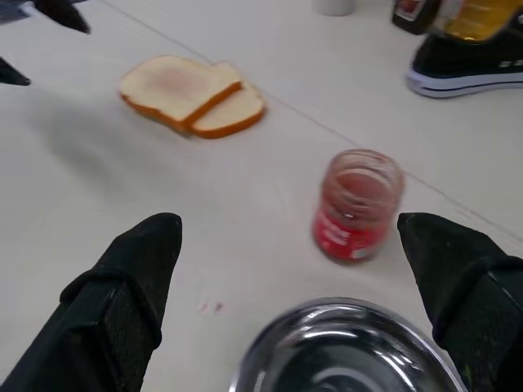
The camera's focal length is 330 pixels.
Q: If the camera pans right, does the jam jar located at (353, 232) leave the frame earlier or later than whatever is at the centre right now?
a. later
b. earlier
A: a. later
Q: If the goal is to get the jam jar located at (353, 232) nearer the photo's vertical midline, should I tap its left or right side?
a. right
b. left
A: a. right
